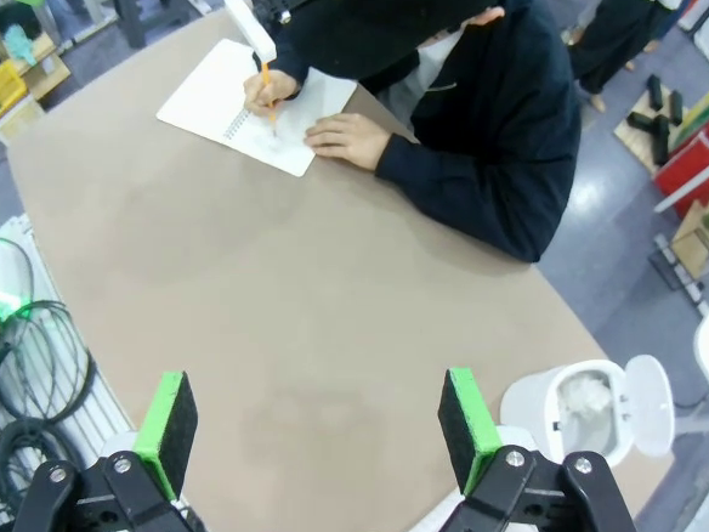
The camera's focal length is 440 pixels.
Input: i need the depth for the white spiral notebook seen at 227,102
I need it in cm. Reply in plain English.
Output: That's 68.5 centimeters.
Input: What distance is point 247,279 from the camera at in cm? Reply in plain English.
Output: I'd estimate 59.5 centimeters.
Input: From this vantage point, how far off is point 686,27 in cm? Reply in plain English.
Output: Roughly 239.0 centimeters.
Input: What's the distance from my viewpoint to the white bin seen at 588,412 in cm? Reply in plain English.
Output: Its depth is about 49.8 centimeters.
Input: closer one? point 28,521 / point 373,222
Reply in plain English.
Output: Closer: point 28,521
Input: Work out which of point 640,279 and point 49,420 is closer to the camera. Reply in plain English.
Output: Pretty sure it's point 49,420.
